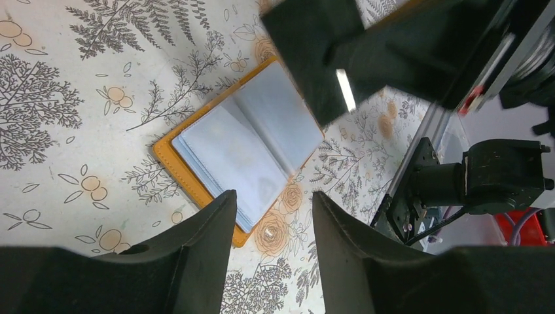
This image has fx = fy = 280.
farther one between the black card seen at x=309, y=59 and the spot at x=230, y=146: The spot at x=230, y=146
Distance (the black card seen at x=309, y=59, the spot at x=361, y=258): 13 cm
true distance the spot at x=72, y=194 to the spot at x=370, y=87: 19 cm
camera depth of the spot at x=370, y=87: 18 cm
the spot at x=82, y=24 distance from lens: 18 cm
the spot at x=72, y=194 range from camera: 16 cm
